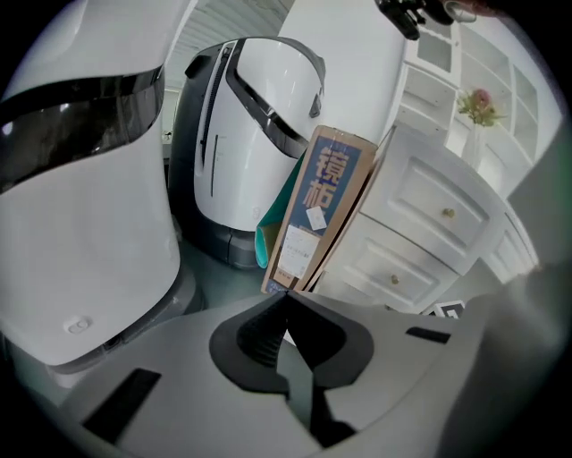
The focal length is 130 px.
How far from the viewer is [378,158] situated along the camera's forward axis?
256 millimetres

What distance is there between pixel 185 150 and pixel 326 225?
2.167ft

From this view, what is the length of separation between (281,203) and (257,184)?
119 millimetres

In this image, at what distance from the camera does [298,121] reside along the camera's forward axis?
0.428m

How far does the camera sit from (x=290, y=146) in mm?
469

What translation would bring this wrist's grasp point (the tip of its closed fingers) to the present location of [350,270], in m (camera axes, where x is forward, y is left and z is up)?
(0.275, -0.194, -0.077)

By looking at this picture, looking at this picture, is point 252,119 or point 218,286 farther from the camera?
point 218,286

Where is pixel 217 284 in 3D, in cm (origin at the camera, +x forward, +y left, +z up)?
(58.0, 32.5, -26.5)

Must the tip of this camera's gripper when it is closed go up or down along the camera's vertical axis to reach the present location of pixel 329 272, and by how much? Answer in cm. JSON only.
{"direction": "down", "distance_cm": 9.2}

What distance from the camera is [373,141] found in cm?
64.5

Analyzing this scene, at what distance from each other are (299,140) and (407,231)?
50.4 cm

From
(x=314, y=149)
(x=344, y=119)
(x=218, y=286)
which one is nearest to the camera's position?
(x=314, y=149)

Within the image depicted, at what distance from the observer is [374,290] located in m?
0.365

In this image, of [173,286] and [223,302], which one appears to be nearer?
[173,286]

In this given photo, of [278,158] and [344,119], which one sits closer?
[278,158]

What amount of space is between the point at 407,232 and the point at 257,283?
2.089ft

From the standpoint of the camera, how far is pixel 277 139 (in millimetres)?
419

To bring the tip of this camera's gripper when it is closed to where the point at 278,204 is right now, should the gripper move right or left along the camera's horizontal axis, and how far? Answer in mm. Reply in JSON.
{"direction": "left", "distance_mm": 32}

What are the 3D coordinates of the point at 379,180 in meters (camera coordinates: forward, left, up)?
(0.263, -0.214, 0.111)

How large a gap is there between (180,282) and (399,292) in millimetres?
670

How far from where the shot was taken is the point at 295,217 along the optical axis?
1.267 feet

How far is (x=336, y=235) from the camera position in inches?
14.39

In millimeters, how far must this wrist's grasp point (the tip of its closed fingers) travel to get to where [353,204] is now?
286

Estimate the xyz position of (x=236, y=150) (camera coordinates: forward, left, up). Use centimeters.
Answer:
(41.1, 16.9, 26.8)

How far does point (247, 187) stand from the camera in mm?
473

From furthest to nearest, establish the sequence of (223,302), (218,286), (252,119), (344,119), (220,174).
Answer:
1. (344,119)
2. (218,286)
3. (223,302)
4. (220,174)
5. (252,119)

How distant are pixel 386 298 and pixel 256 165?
62.5cm
